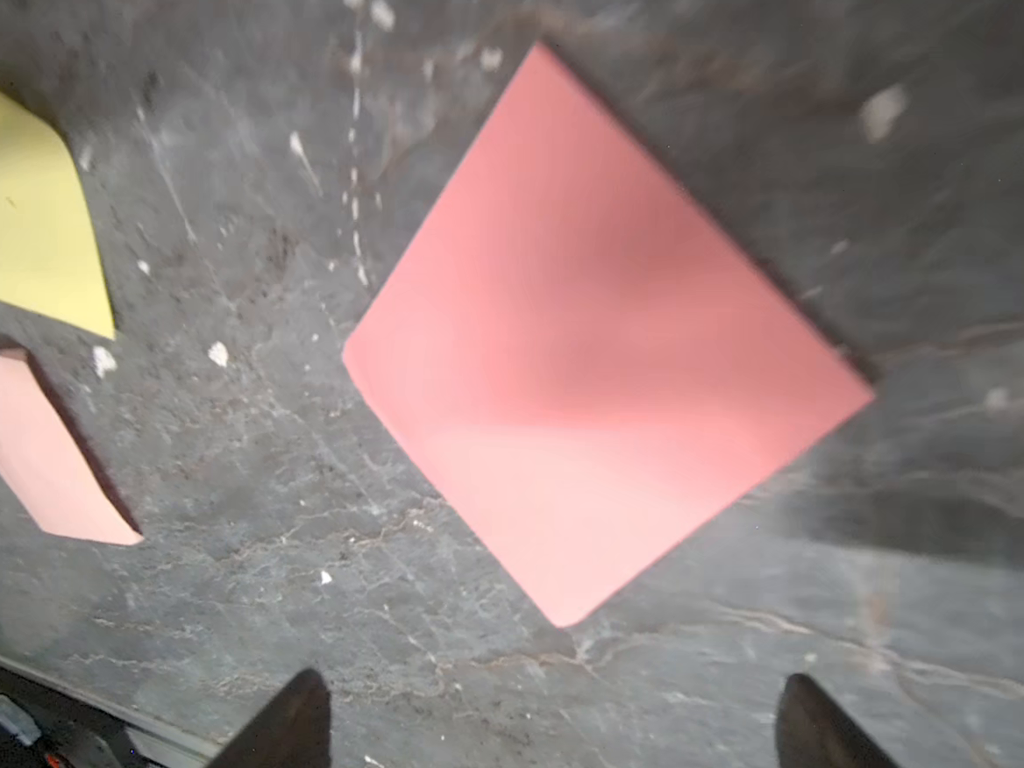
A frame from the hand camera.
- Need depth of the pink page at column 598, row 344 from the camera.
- It's about 11.4cm away.
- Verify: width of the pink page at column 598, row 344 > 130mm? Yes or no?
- no
